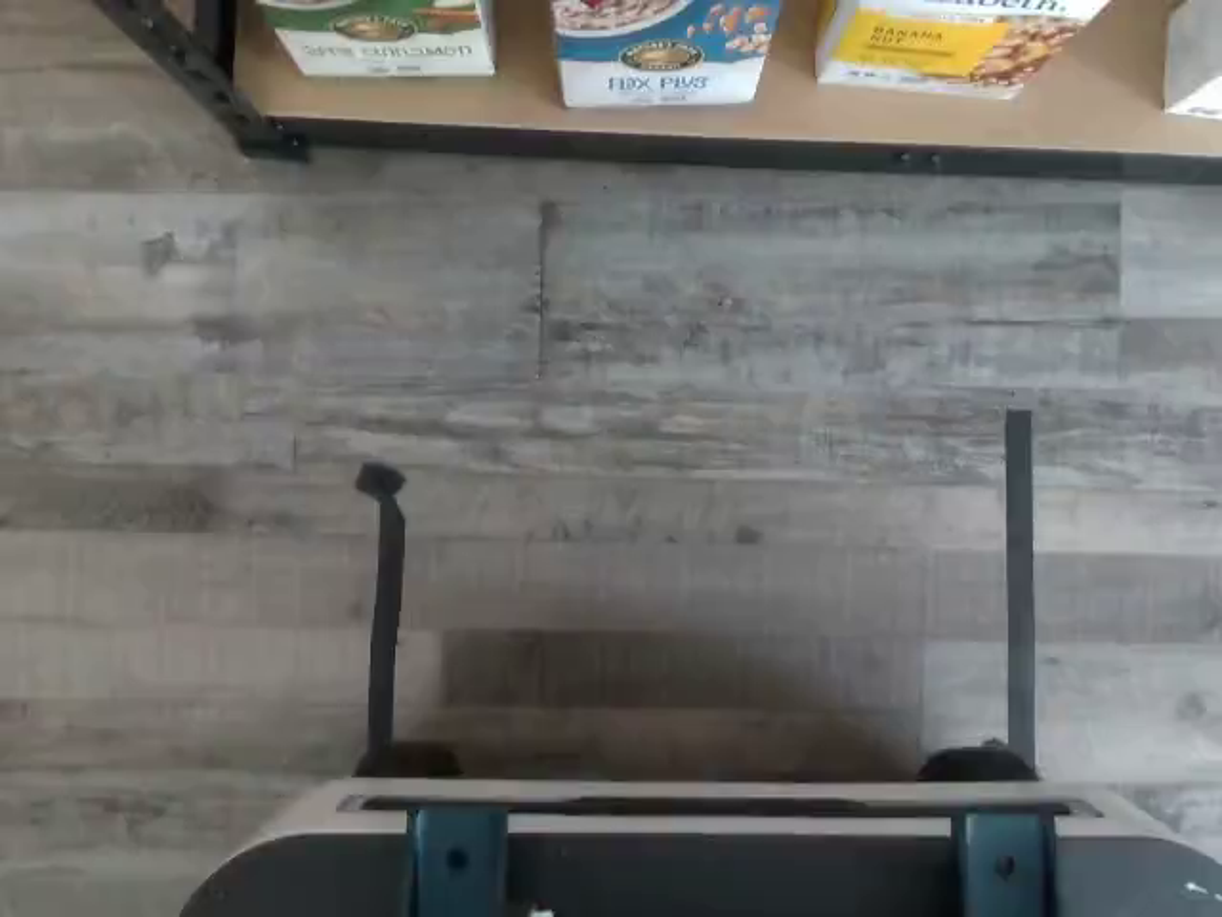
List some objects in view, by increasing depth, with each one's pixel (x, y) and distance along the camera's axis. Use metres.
- blue cereal box: [610, 52]; 0.679 m
- white box: [970, 48]; 0.687 m

